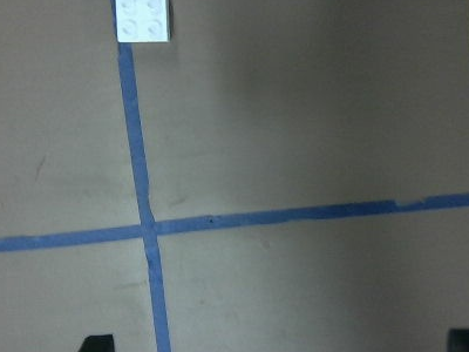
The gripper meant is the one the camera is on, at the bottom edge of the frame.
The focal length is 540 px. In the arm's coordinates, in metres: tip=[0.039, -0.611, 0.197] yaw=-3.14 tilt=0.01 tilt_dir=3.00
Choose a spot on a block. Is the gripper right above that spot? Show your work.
Block: at (142, 11)
Spot straight below the gripper: (252, 193)
Error right in the image ≈ -0.068 m
Error up in the image ≈ 0.124 m
Image right, in the arm's axes = (cos(yaw), sin(yaw)) = (cos(-3.14), sin(-3.14)) = (-1.000, -0.002)
Image up, in the arm's axes = (-sin(yaw), cos(yaw)) = (0.002, -1.000)
Move = error right × image right + error up × image up = -0.068 × (-1.000, -0.002) + 0.124 × (0.002, -1.000) = (0.068, -0.124) m
New position = tip + move = (0.039, -0.611) + (0.068, -0.124) = (0.107, -0.735) m
Distance to move = √(0.068² + (-0.124)²) = 0.141 m
Lined up (within 0.02 m)? 0.141 ≥ 0.02, so no
